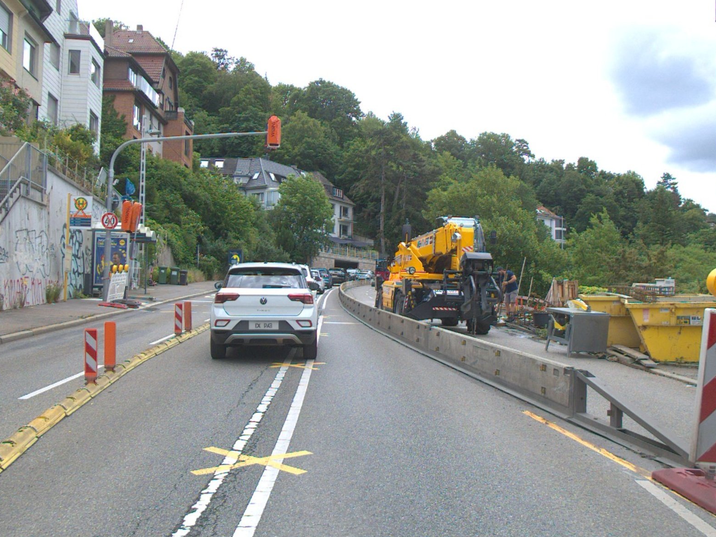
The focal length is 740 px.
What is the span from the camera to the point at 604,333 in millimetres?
14482

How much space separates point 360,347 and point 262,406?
609 cm

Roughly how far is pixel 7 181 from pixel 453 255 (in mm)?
13256

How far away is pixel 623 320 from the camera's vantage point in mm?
14002

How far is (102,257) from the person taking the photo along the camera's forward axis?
28.5 m

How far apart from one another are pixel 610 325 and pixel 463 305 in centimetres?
318

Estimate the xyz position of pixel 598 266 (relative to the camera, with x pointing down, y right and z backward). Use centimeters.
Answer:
(-9, 1482, -4616)

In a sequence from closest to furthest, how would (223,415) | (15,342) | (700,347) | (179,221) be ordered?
(223,415), (700,347), (15,342), (179,221)

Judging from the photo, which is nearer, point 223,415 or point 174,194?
point 223,415

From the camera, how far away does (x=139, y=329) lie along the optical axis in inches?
693

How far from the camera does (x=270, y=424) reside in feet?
23.7

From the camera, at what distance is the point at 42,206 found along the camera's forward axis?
77.1ft

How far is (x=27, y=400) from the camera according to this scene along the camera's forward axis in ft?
27.2

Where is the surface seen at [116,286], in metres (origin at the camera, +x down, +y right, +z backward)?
(0.59, -8.27, -25.02)

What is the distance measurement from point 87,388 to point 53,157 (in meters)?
20.7

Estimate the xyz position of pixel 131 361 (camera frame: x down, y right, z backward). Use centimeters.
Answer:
(134, -343, -1109)

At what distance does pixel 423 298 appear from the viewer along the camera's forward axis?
18418 mm

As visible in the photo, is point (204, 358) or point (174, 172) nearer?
point (204, 358)

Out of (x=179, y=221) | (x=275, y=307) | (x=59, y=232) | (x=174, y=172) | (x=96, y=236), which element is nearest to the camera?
(x=275, y=307)

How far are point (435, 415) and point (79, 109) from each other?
1821 inches

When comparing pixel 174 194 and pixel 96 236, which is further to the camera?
pixel 174 194

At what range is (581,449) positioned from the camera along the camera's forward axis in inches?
253

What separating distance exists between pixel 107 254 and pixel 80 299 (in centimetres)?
256
